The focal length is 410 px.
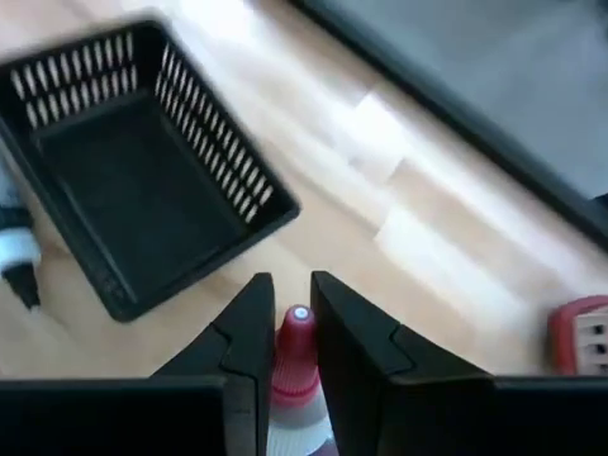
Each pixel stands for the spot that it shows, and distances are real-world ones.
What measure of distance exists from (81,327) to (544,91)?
208.9 cm

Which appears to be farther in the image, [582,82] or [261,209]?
[582,82]

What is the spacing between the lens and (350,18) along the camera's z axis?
358 millimetres

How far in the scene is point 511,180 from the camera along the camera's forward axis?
37.8cm

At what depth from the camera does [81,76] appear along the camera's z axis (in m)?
0.238

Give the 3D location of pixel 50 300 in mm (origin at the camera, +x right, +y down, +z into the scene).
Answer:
(-141, 41, 216)

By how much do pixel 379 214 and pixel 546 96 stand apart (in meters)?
1.889

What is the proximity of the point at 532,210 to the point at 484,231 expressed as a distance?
60mm

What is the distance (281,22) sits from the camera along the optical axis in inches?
13.84

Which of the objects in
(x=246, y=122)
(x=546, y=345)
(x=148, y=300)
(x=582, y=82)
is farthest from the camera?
(x=582, y=82)

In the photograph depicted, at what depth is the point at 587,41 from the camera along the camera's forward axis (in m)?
2.101

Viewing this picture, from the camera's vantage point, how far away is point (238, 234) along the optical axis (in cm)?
26.8

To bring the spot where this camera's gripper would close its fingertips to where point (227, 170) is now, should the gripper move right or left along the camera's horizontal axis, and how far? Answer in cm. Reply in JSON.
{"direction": "left", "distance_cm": 4.8}

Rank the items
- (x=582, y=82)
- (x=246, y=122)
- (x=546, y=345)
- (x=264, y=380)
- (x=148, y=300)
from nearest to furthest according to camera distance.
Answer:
(x=264, y=380) < (x=148, y=300) < (x=246, y=122) < (x=546, y=345) < (x=582, y=82)

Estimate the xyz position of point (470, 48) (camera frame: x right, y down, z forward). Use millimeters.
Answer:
(690, -750, 1792)

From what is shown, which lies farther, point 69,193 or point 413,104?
point 413,104

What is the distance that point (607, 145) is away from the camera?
1.854 meters

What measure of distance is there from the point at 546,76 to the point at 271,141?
2013 mm

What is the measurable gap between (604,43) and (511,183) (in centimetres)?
233.0

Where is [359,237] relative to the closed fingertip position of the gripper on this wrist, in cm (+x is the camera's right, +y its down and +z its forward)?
(3.9, -1.1, 19.3)

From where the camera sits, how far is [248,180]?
24.9cm

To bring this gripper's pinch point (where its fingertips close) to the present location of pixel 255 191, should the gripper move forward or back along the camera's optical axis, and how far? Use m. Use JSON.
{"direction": "forward", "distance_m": 0.140}

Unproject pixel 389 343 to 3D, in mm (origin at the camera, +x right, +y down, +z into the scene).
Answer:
(14, 19, 70)

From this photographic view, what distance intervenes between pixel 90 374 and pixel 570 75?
2308mm

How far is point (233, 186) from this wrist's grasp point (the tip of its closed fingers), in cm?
16.5

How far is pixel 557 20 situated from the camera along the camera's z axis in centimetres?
209.2

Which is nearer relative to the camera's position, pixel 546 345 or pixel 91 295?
pixel 91 295
